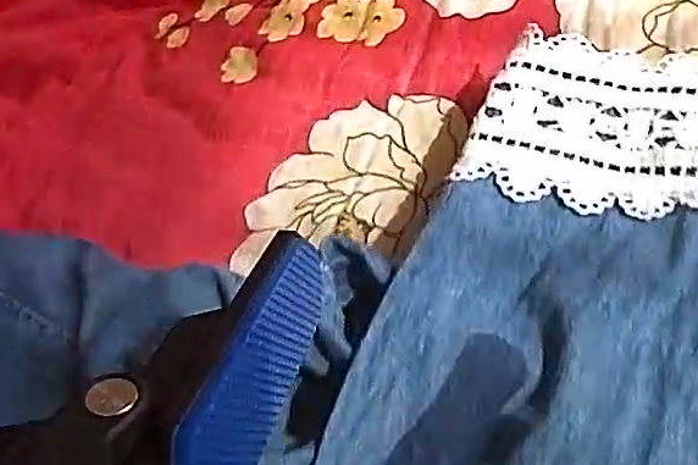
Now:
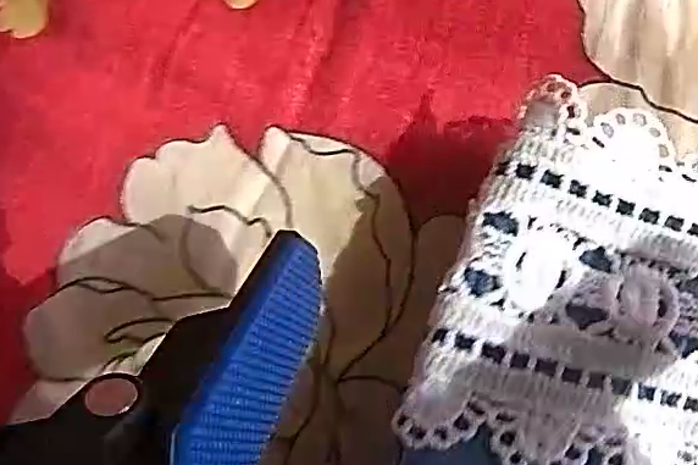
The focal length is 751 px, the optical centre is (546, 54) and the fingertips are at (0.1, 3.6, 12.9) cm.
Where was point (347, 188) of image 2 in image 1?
[434, 114]
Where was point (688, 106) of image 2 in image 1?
[619, 47]
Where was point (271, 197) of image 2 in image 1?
[393, 126]
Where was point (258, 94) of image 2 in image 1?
[384, 82]
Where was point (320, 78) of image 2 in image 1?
[418, 69]
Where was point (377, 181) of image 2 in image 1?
[450, 108]
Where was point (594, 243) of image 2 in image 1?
[552, 94]
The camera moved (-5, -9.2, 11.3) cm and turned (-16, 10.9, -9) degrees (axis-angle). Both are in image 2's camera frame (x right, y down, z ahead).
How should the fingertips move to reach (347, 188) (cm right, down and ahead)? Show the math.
Match in image 1: (434, 114)
Lens distortion: small
Without the rotation = (434, 114) rotated by (16, -10.9, 9) degrees = (286, -132)
Shift in y = -132 − 188 = -320 px
Pixels from centre = -132 − 54 = -186 px
Depth = (focal length × move down − pixels from centre × move ahead) / shift = (751 × (-9.2) − (-186) × 11.3) / (-320) = (-6909.2 − (-2101.8)) / (-320) = -4807.4 / (-320) = 15.0 cm
Right of the camera ≈ -4.1 cm
Down from the camera ≈ 2.8 cm
From the fingertips = (right, down, depth) − fingertips = (-4.1, 2.8, 15.0) − (0.1, 3.6, 12.9) = (-4.2, -0.8, 2.1) cm
Would the fingertips close on that exact spot? no
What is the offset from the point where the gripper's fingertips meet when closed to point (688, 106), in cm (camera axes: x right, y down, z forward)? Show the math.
Match in image 1: (619, 47)
Lens distortion: small
Without the rotation = (619, 47) rotated by (16, -10.9, 9) degrees = (493, -168)
Shift in y = -168 − 106 = -274 px
Pixels from centre = -168 − 54 = -222 px
Depth = (focal length × move down − pixels from centre × move ahead) / shift = (751 × (-9.2) − (-222) × 11.3) / (-274) = (-6909.2 − (-2508.6)) / (-274) = -4400.6 / (-274) = 16.1 cm
Right of the camera = (x − centre x) × depth / focal length = (688 − 546) × 16.1 / 751 = 3.0 cm
Down from the camera = (y − centre y) × depth / focal length = (106 − 54) × 16.1 / 751 = 1.1 cm
From the fingertips = (right, down, depth) − fingertips = (3.0, 1.1, 16.1) − (0.1, 3.6, 12.9) = (2.9, -2.5, 3.2) cm
Would the fingertips close on that exact spot? no
